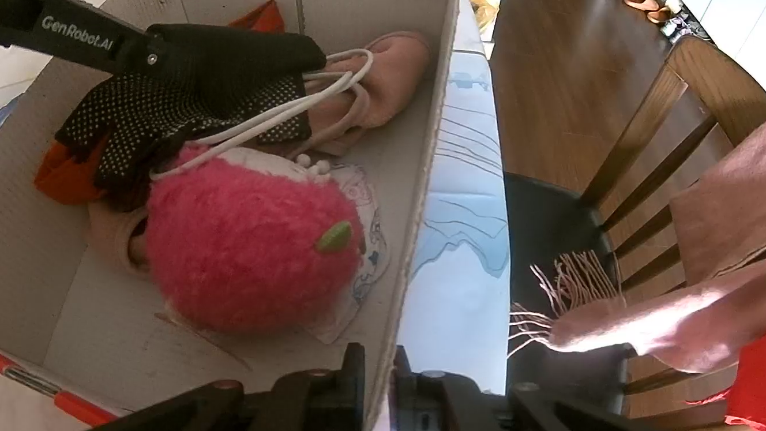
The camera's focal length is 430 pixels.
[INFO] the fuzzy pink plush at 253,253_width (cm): 6
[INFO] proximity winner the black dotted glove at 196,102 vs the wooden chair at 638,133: black dotted glove
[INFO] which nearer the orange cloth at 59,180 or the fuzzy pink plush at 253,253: fuzzy pink plush
